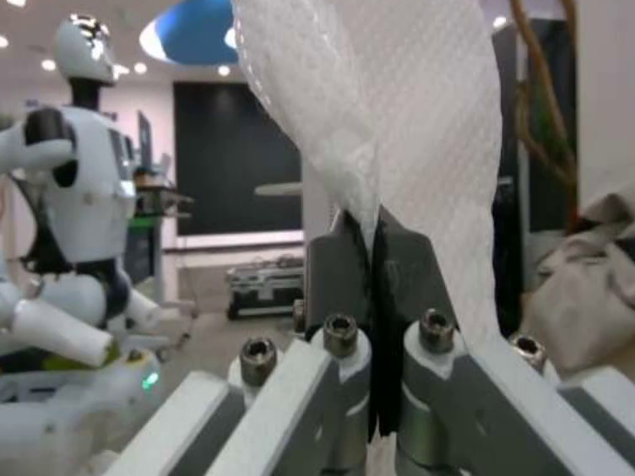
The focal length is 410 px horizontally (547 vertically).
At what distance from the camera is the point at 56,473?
48.12 inches

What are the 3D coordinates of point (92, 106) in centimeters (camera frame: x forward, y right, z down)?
(145.5, -79.6, -34.9)

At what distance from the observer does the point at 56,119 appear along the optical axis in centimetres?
125.3

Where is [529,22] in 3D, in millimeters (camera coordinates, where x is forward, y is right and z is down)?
(2058, 1080, -826)

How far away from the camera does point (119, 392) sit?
1.35 meters

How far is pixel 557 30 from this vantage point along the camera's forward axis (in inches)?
84.93

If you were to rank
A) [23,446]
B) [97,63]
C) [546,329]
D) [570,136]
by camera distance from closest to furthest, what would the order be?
1. [546,329]
2. [23,446]
3. [97,63]
4. [570,136]

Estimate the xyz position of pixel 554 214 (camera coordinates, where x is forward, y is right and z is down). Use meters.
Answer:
(2.114, 1.234, -0.091)

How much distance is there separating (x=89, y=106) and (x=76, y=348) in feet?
2.08

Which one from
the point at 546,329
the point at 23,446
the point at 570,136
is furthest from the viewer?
the point at 570,136

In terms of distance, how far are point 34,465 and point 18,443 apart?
6.6cm

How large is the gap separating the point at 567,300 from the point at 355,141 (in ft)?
2.74

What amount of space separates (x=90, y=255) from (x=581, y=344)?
1.42 m

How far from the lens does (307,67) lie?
0.419 ft

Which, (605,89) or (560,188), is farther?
(560,188)

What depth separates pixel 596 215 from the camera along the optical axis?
82.8 centimetres

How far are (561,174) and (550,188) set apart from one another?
201mm

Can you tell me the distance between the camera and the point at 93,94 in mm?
1445

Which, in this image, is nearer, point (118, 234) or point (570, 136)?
point (118, 234)

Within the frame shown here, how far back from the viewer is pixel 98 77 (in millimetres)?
1432

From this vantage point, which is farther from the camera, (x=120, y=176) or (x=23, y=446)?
(x=120, y=176)

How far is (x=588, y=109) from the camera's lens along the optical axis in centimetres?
139.0

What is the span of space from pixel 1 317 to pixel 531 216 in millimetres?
2300
